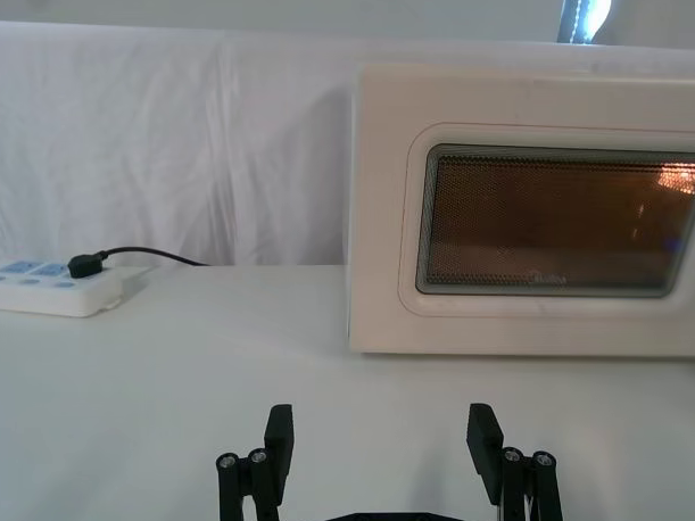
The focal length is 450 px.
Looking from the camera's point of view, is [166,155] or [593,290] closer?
[593,290]

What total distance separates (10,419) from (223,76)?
17.85 inches

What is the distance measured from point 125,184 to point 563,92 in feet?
1.85

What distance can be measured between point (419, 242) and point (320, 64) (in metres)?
0.36

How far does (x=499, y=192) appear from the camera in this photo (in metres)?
0.35

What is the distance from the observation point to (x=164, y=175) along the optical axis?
63.6cm

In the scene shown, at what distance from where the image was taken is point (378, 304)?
37.6 centimetres

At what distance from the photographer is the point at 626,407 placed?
1.165 ft

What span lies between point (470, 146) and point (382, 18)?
59.9 cm

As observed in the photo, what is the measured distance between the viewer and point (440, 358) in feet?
1.36

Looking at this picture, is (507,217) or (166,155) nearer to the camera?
(507,217)

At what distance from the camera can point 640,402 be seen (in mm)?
362

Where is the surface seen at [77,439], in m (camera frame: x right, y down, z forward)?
(-0.188, 0.125, 0.315)

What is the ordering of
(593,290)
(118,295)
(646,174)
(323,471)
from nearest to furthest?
(323,471) < (646,174) < (593,290) < (118,295)

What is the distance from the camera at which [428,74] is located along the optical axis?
1.020 feet

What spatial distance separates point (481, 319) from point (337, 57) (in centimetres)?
40.7

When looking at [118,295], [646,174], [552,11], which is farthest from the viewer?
[552,11]

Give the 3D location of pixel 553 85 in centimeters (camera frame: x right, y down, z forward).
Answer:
(14.6, -12.4, 31.6)

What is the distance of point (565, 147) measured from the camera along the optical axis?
13.20 inches

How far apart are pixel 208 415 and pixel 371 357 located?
0.15m

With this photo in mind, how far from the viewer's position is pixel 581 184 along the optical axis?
0.35 meters

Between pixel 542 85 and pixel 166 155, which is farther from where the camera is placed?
pixel 166 155

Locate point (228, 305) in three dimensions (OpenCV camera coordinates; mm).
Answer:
(-134, 51, 510)
